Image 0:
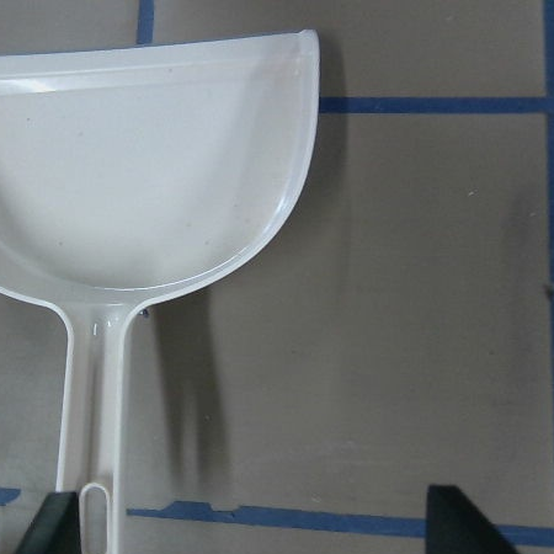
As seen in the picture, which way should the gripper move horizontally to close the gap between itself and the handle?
left
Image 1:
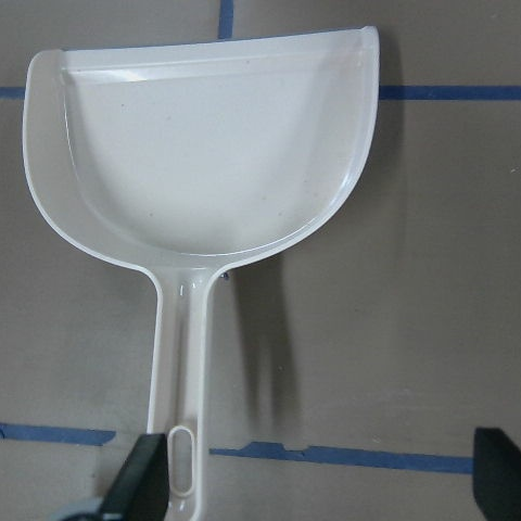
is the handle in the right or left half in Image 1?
left
